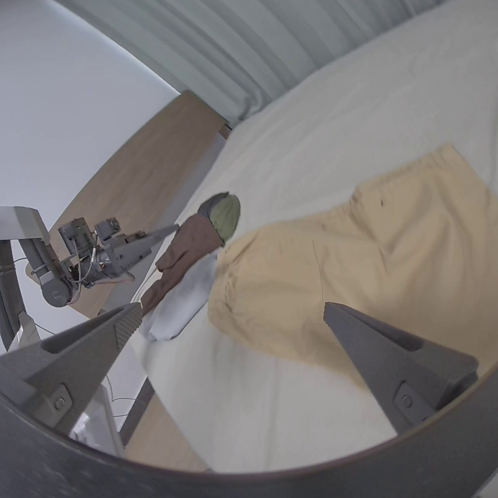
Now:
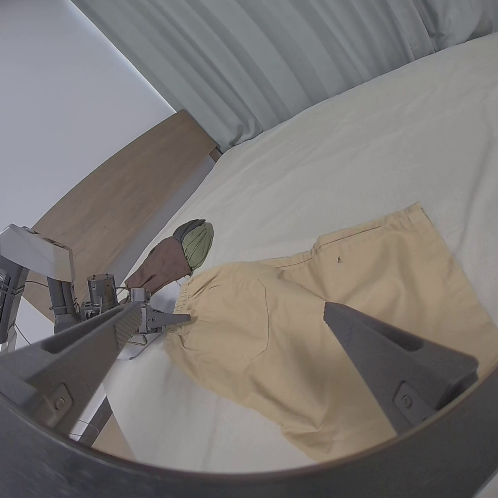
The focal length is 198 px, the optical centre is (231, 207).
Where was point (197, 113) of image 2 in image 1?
[202, 91]
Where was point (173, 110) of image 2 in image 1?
[177, 92]
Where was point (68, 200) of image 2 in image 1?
[86, 193]
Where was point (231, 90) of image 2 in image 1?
[234, 64]
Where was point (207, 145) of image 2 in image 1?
[216, 123]
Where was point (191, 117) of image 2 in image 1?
[197, 97]
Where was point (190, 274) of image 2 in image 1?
[223, 244]
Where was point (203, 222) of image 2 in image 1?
[227, 194]
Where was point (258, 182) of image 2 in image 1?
[277, 148]
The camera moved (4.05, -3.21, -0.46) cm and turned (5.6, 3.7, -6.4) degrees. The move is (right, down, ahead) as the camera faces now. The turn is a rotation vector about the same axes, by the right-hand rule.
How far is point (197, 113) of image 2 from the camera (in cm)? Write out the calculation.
In image 1: (202, 91)
Lens distortion: too large to triangulate
Depth ~ 132.3 cm
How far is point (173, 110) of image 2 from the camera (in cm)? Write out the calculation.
In image 1: (177, 92)
Lens distortion: too large to triangulate
Depth ~ 138.8 cm
